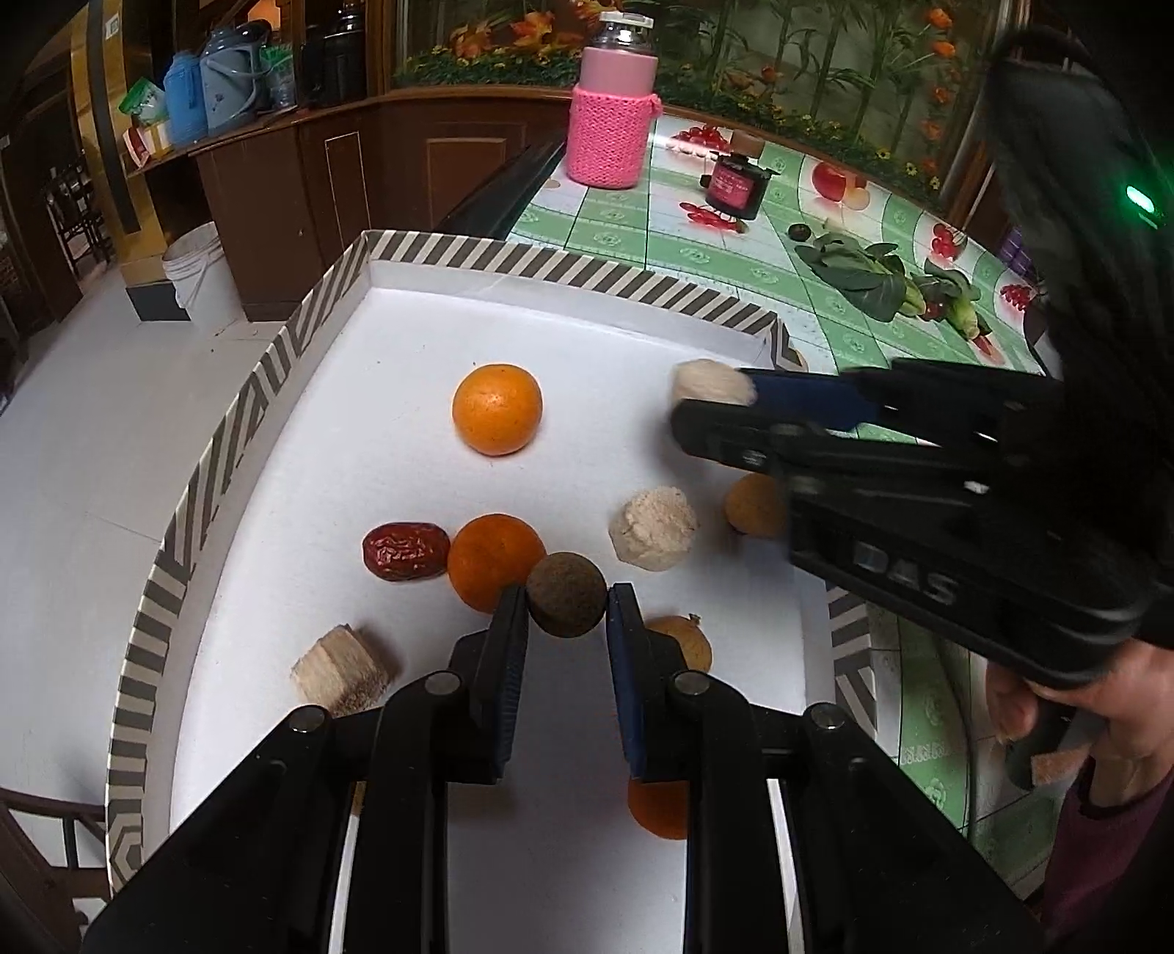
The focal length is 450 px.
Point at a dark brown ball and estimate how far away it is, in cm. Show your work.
Position in the image: (567, 593)
Edge pixels: (566, 552), (566, 638)
Apparent size = 638 - 552 = 86 px
Real size: about 2.3 cm
Depth = focal length * real size / apparent size = 450 * 2.3 / 86 = 12.0 cm
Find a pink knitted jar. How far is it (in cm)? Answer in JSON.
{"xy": [613, 125], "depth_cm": 31.2}
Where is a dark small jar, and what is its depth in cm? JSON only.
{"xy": [734, 184], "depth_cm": 35.1}
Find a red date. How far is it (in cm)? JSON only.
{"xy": [404, 551], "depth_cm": 13.2}
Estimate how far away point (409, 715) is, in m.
0.07
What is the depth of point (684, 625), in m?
0.13
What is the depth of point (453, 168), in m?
1.05
